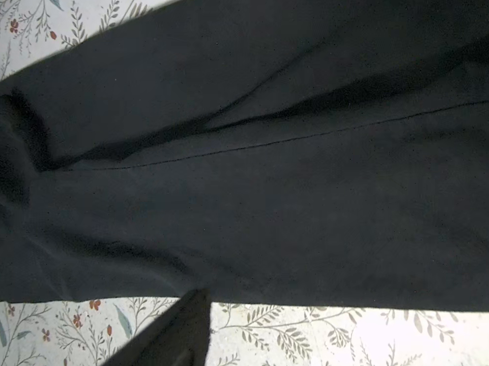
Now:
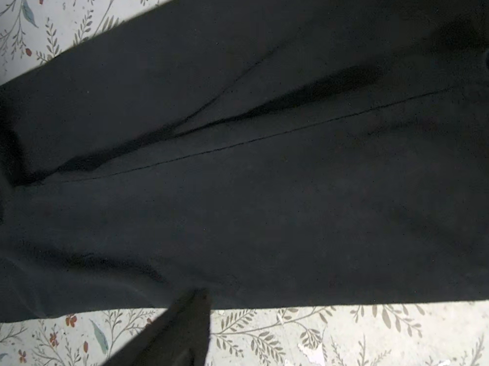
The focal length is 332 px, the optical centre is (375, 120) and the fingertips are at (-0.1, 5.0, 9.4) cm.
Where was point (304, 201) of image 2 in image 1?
[339, 203]
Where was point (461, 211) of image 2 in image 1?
out of view
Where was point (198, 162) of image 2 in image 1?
[230, 158]
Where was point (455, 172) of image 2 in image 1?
out of view
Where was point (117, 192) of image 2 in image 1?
[145, 183]
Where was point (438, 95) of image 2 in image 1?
out of view
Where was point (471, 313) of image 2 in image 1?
out of view
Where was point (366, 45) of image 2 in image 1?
[411, 48]
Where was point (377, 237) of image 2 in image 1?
[414, 243]
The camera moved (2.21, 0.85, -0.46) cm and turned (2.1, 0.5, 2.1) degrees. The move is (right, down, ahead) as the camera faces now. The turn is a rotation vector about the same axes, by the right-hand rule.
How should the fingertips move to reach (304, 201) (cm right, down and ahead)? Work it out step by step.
Match in image 1: (339, 203)
Lens distortion: small
Corrected for the turn = (339, 203) rotated by (-2.1, -0.5, -2.1) degrees = (339, 217)
Shift in x = 339 − 304 = 35 px
Pixels from centre = 339 − 375 = -36 px
Depth = (focal length × move right − pixels from centre × move ahead) / shift = (332 × 2.21 − (-36) × (-0.46)) / 35 = (733.72 − 16.56) / 35 = 717.16 / 35 = 20.5 cm
Right of the camera ≈ -4.4 cm
Down from the camera ≈ 4.7 cm
From the fingertips = (right, down, depth) − fingertips = (-4.4, 4.7, 20.5) − (-0.1, 5.0, 9.4) = (-4.3, -0.3, 11.1) cm
Would the fingertips close on that exact spot? no
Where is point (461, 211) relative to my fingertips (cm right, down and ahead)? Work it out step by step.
Match in image 1: out of view, so can't triangulate
Depth ≈ 17.3 cm
Right of the camera ≈ 4.5 cm
Down from the camera ≈ 4.5 cm
From the fingertips = (right, down, depth) − fingertips = (4.5, 4.5, 17.3) − (-0.1, 5.0, 9.4) = (4.6, -0.5, 7.9) cm
Would the fingertips close on that exact spot? no
